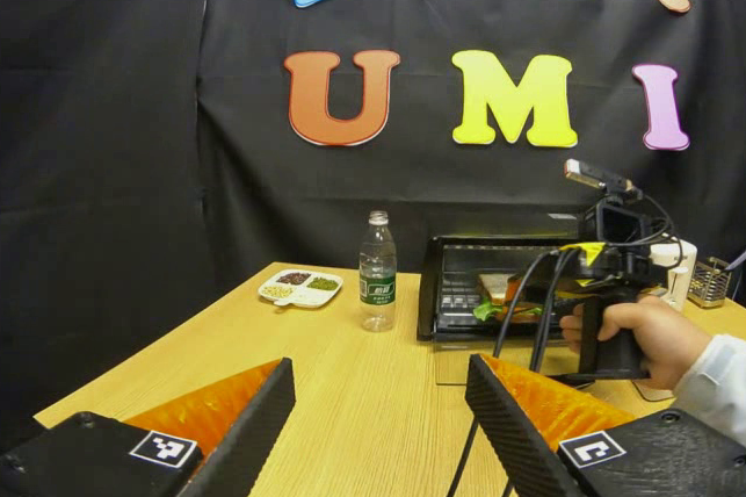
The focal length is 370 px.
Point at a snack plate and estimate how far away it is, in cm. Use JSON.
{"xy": [290, 287], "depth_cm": 71.5}
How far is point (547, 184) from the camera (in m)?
0.92
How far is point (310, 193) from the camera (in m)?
0.95
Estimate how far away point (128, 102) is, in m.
0.68
